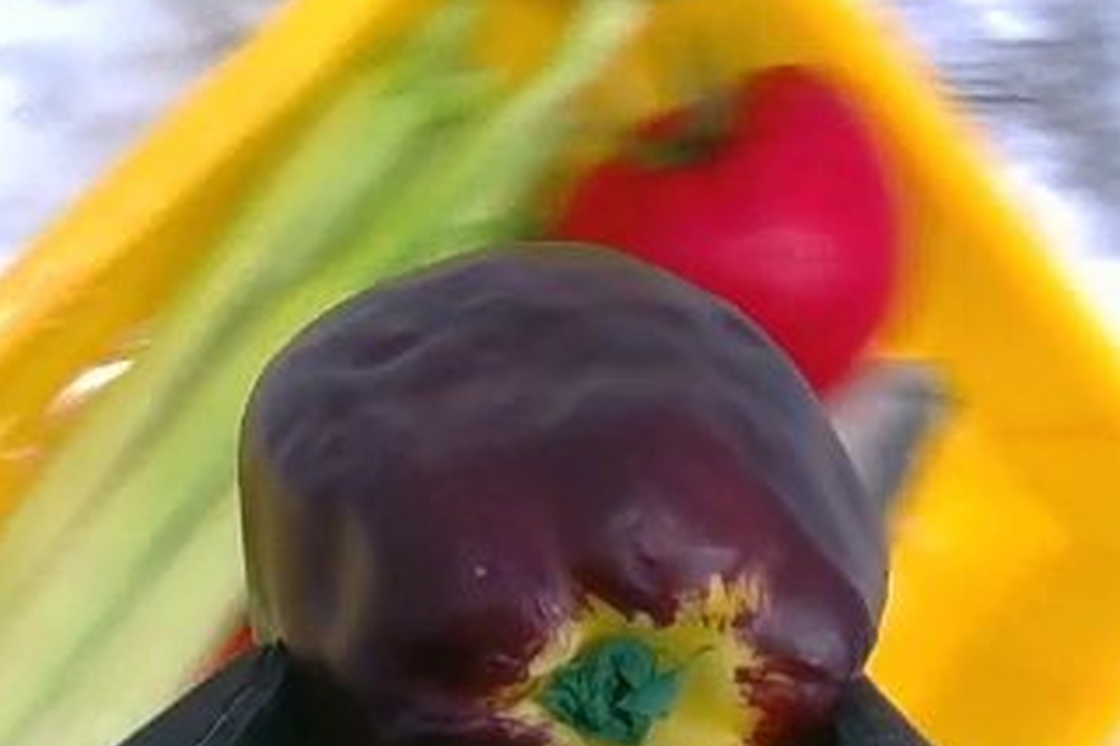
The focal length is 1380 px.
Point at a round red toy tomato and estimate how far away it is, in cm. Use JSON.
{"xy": [750, 190], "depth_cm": 26.6}
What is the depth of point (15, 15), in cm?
28.4
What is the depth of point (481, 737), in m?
0.120
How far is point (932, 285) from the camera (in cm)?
34.2
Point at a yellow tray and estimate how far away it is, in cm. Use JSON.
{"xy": [1076, 541], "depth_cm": 37.3}
